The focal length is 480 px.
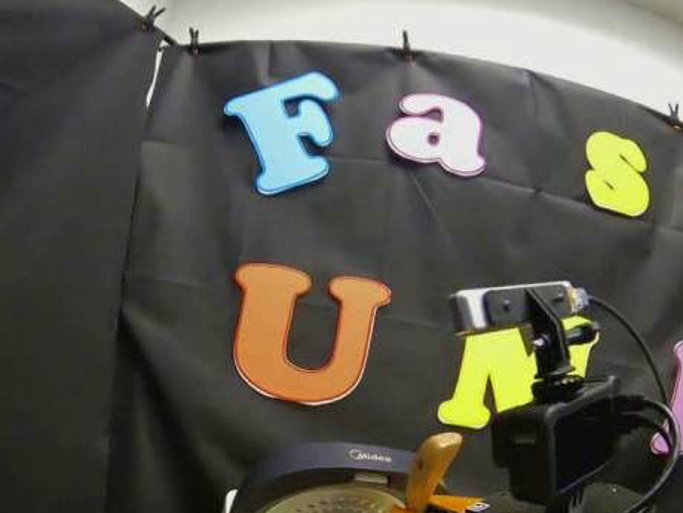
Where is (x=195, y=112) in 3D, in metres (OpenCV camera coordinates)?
(-0.322, -0.413, 1.079)

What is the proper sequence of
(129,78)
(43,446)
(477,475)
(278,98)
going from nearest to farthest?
(43,446)
(477,475)
(129,78)
(278,98)

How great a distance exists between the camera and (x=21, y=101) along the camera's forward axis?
681 mm

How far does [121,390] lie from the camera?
878 millimetres

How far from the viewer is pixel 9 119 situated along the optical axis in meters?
0.66

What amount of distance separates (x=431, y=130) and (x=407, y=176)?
0.15 metres

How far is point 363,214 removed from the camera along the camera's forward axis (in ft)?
3.38

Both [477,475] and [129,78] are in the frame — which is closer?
[477,475]

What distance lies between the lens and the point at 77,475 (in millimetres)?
748

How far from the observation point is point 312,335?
37.50 inches

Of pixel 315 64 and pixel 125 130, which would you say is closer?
pixel 125 130

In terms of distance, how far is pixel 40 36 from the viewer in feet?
2.31

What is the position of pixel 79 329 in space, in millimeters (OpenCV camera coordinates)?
(-502, 146, 802)

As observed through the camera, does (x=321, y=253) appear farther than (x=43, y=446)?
Yes

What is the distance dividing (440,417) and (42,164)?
950 millimetres

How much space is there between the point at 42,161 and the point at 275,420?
73.7 centimetres

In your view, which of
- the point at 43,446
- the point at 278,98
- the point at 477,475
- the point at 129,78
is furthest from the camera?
the point at 278,98

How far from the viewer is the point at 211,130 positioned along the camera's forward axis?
107.4cm

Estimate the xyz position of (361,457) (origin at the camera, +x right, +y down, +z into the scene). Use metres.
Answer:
(0.024, 0.182, 0.357)

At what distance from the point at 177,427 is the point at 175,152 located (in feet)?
2.31

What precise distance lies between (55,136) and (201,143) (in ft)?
1.17

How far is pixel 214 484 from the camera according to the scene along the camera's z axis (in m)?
0.84

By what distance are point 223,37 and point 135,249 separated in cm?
71.5
